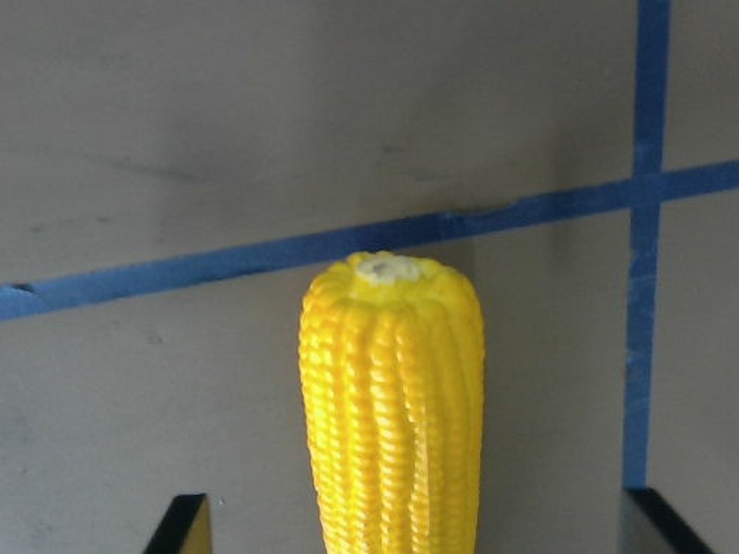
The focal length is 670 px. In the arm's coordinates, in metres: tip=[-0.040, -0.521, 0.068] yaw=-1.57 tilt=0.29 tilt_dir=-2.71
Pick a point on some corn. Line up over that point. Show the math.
Corn: at (392, 336)
Going straight down, the gripper lands at: (394, 457)
Gap right in the image ≈ 0.000 m
Gap up in the image ≈ 0.035 m
Image right, in the arm's axes = (cos(yaw), sin(yaw)) = (cos(-1.57), sin(-1.57)) = (0.001, -1.000)
Image up, in the arm's axes = (-sin(yaw), cos(yaw)) = (1.000, 0.001)
Move = gap right × image right + gap up × image up = 0.000 × (0.001, -1.000) + 0.035 × (1.000, 0.001) = (0.035, 0.000) m
Target = tip + move = (-0.040, -0.521) + (0.035, 0.000) = (-0.005, -0.521) m
Distance to move = √(0.035² + 0.000²) = 0.035 m
Already lined up (within 0.02 m)? 0.035 ≥ 0.02, so no
